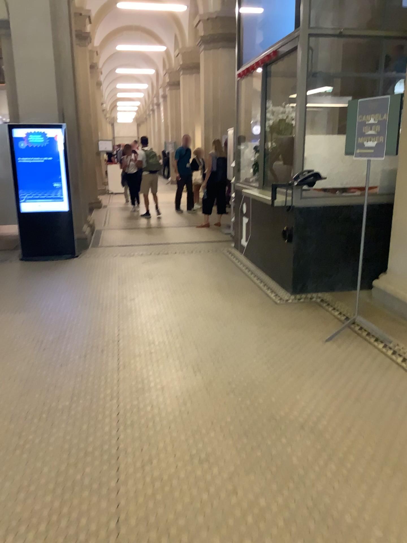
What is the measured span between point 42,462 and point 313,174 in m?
3.49

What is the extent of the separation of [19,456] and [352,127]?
299 cm

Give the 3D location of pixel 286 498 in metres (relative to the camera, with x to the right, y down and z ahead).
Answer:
(0.36, 1.00, 1.95)

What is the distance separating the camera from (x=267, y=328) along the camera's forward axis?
379cm

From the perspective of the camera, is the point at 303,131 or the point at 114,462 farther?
the point at 303,131

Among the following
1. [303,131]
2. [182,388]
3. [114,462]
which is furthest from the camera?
[303,131]

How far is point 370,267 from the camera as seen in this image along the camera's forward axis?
4.75m

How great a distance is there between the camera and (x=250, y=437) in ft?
7.76

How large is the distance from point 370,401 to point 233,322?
1.48m

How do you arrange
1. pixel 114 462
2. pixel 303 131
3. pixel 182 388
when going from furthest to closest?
pixel 303 131 → pixel 182 388 → pixel 114 462

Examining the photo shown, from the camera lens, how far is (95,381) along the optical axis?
294 cm

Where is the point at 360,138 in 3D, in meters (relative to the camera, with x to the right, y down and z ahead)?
(1.14, -0.92, 3.28)

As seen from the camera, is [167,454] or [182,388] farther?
[182,388]

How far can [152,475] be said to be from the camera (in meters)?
2.09

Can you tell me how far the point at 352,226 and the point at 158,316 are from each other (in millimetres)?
2172

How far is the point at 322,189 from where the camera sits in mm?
4523

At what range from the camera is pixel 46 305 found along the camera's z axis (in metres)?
4.35

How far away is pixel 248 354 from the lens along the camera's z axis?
3.32m

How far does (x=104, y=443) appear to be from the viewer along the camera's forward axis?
2.32 m

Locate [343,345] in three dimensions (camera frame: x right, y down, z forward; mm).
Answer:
(1070, 609, 3443)

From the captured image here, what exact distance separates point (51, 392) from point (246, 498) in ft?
4.70

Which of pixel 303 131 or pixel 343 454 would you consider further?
pixel 303 131

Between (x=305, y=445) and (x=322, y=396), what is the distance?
1.65 feet
